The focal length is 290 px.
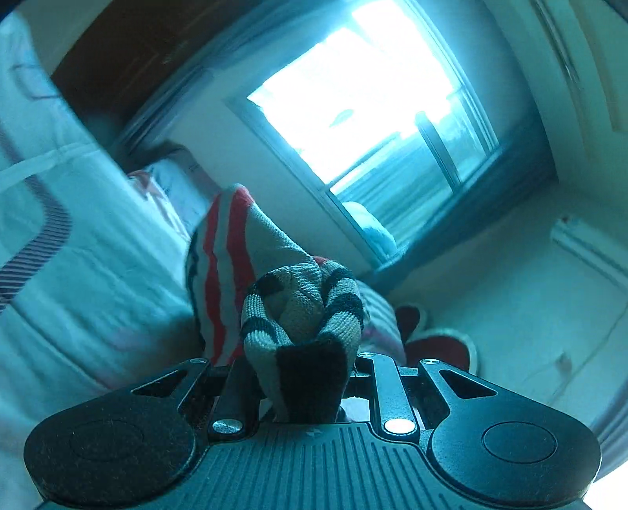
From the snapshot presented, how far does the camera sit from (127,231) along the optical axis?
28.6 centimetres

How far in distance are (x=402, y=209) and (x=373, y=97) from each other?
5.792 ft

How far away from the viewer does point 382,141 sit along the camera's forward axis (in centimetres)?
183.3

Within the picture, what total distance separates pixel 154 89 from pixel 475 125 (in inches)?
86.72

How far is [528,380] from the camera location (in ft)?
4.278

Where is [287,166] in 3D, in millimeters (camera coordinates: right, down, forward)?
(-153, -633, 1724)

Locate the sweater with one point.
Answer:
[298, 310]

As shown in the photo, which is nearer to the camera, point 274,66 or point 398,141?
point 274,66

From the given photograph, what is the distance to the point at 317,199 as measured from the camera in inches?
73.91

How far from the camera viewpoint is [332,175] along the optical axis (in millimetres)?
1926

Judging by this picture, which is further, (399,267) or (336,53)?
(399,267)

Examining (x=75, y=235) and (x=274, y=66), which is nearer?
(x=75, y=235)

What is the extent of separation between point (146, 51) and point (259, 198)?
1186mm

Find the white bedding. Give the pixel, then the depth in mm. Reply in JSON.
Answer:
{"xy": [98, 255], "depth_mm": 232}

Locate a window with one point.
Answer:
[361, 102]

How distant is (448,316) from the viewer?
203.7 centimetres

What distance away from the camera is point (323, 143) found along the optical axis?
5.948 ft

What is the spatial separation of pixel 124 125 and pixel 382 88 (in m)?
1.609

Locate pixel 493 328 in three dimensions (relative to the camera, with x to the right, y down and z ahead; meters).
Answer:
(1.235, 0.400, 1.700)

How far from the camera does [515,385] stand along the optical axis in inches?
53.16
